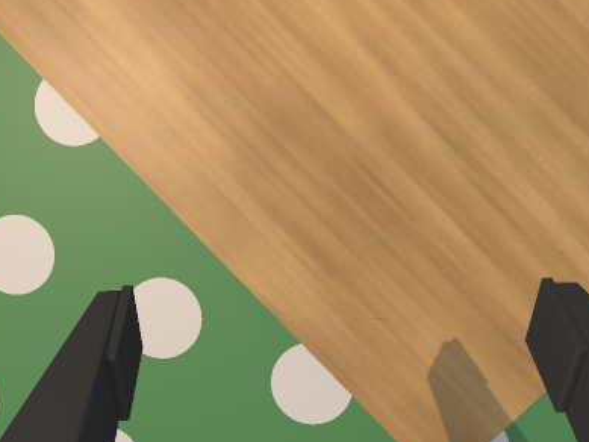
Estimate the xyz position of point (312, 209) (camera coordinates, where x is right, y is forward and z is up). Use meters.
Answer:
(0.006, 0.235, 0.004)

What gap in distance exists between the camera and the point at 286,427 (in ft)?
0.784

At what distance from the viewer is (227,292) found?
23.8 centimetres

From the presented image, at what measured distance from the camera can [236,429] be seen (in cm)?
24.0

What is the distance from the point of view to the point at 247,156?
23.6 cm

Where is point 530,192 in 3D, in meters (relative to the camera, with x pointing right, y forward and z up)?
(0.076, 0.231, 0.009)

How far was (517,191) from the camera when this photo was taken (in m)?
0.231

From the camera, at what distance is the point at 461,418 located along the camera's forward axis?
23.5cm

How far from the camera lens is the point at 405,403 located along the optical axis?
0.236m

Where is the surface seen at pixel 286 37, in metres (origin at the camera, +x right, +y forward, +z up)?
(-0.003, 0.233, 0.061)

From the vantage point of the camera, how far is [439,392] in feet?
0.771

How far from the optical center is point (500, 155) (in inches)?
9.09
